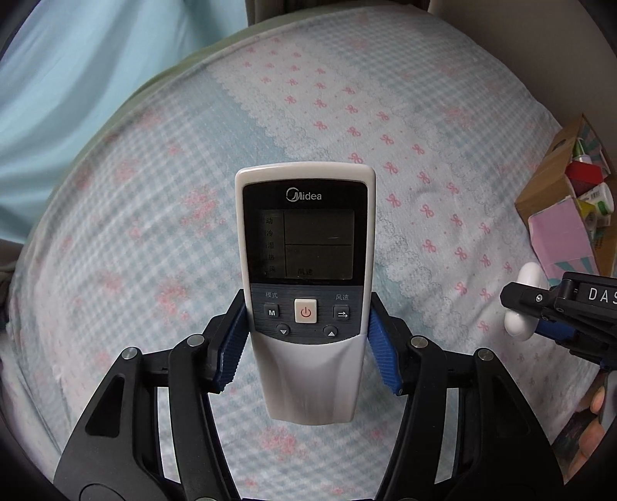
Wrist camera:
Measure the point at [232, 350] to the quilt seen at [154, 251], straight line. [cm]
My estimate is 21.4 cm.

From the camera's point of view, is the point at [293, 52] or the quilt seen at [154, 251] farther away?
The point at [293, 52], by depth.

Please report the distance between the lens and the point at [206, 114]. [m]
About 0.274 m from the camera.

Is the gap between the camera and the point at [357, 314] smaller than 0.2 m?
yep

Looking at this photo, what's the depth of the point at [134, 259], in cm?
Roughly 22.9 cm.

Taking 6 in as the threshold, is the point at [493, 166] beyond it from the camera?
yep

